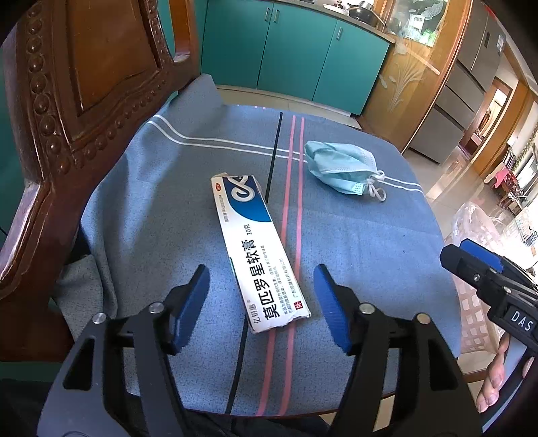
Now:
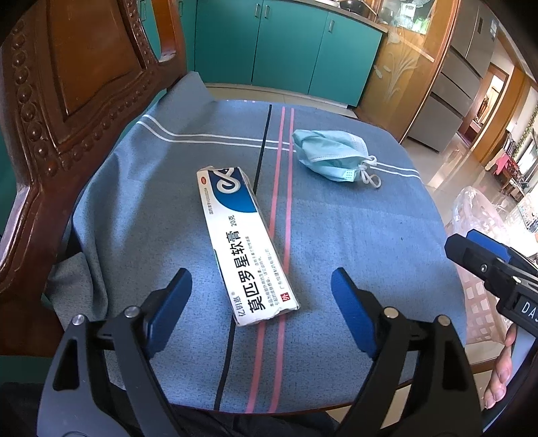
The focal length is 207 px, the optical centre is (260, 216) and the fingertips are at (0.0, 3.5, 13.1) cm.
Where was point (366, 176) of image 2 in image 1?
[373, 190]
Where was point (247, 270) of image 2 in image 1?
[262, 279]
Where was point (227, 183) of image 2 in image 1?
[242, 191]
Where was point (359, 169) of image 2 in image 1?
[368, 183]
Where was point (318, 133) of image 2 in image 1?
[330, 146]
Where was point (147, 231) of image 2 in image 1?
[158, 234]
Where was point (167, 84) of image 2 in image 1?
[181, 85]
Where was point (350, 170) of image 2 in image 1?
[359, 183]
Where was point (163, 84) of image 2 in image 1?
[177, 85]
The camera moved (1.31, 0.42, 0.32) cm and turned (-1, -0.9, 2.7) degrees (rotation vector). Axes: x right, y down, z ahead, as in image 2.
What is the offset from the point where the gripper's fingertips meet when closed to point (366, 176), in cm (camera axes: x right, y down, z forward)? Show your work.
Match in image 1: (373, 190)
Lens distortion: too large to triangulate
Depth ≈ 19.6 cm
Right of the camera ≈ 11.3 cm
Down from the camera ≈ -4.2 cm
Offset = (right, down, depth) − fingertips = (11.3, -4.2, 19.6) − (0.0, 3.5, 13.1) = (11.3, -7.7, 6.5) cm
Is that point where the fingertips would close? no
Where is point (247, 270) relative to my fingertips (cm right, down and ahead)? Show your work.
Match in image 1: (262, 279)
Lens distortion: small
Without the rotation = (262, 279) rotated by (1, 0.9, -2.7) degrees = (268, 275)
Disparity in x = 268 − 247 = 21 px
Pixels from centre = 268 − 260 = 8 px
Depth = (focal length × move right − pixels from centre × move ahead) / disparity = (207 × 1.31 − 8 × 0.32) / 21 = (271.17 − 2.56) / 21 = 268.61 / 21 = 12.8 cm
Right of the camera ≈ -0.9 cm
Down from the camera ≈ 3.5 cm
Offset = (right, down, depth) − fingertips = (-0.9, 3.5, 12.8) − (0.0, 3.5, 13.1) = (-0.9, 0.0, -0.3) cm
Is that point where the fingertips would close? yes
